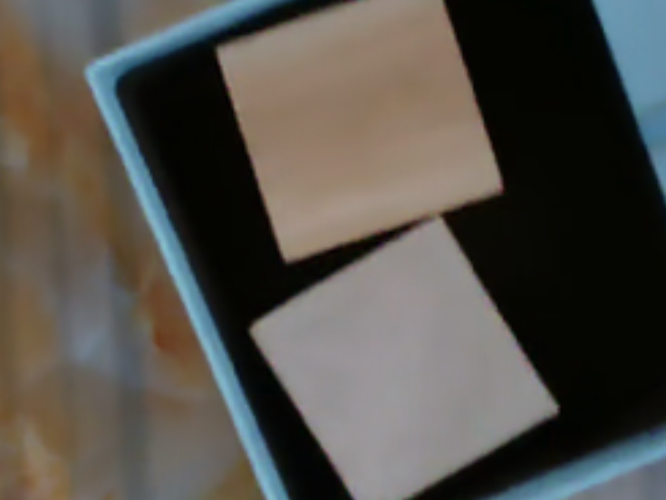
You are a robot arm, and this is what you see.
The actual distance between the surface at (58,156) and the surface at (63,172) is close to 0.5cm.
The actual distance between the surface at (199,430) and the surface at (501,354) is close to 11.2cm.
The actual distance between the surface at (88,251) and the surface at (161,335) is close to 3.5cm.
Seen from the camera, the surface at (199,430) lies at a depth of 38.1cm.
